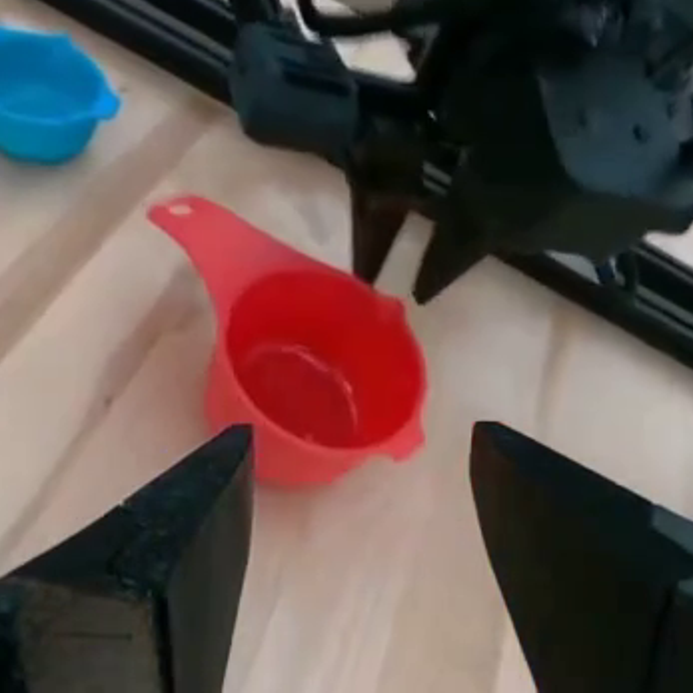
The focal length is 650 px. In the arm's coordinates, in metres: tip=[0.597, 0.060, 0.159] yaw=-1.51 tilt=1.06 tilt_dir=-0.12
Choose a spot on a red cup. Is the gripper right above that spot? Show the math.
Red cup: at (316, 380)
Spot straight below the gripper: (189, 653)
Error right in the image ≈ 0.044 m
Error up in the image ≈ 0.117 m
Image right, in the arm's axes = (cos(yaw), sin(yaw)) = (cos(-1.51), sin(-1.51)) = (0.061, -0.998)
Image up, in the arm's axes = (-sin(yaw), cos(yaw)) = (0.998, 0.061)
Move = error right × image right + error up × image up = 0.044 × (0.061, -0.998) + 0.117 × (0.998, 0.061) = (0.119, -0.037) m
Goal = tip + move = (0.597, 0.060) + (0.119, -0.037) = (0.716, 0.023) m
Length of the move = √(0.119² + (-0.037)²) = 0.125 m
Lined up (within 0.02 m)? 0.125 ≥ 0.02, so no
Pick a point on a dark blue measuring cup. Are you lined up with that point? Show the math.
Dark blue measuring cup: at (36, 90)
Spot straight below the gripper: (189, 653)
Error right in the image ≈ -0.112 m
Error up in the image ≈ 0.248 m
Image right, in the arm's axes = (cos(yaw), sin(yaw)) = (cos(-1.51), sin(-1.51)) = (0.061, -0.998)
Image up, in the arm's axes = (-sin(yaw), cos(yaw)) = (0.998, 0.061)
Move = error right × image right + error up × image up = -0.112 × (0.061, -0.998) + 0.248 × (0.998, 0.061) = (0.241, 0.127) m
Goal = tip + move = (0.597, 0.060) + (0.241, 0.127) = (0.838, 0.187) m
Length of the move = √(0.241² + 0.127²) = 0.272 m
Lined up (within 0.02 m)? 0.272 ≥ 0.02, so no
